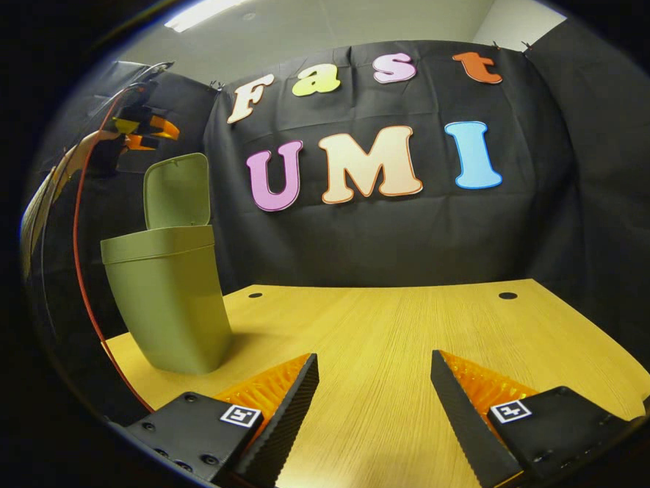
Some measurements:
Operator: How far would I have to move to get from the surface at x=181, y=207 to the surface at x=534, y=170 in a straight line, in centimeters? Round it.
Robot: 108 centimeters
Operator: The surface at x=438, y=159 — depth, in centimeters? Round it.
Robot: 73 centimeters
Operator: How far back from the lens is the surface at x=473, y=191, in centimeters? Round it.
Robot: 69 centimeters
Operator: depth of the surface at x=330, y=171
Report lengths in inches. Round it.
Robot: 35 inches
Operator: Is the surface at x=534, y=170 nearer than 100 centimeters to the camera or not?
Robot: yes
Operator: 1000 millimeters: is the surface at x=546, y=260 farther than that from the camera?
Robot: no
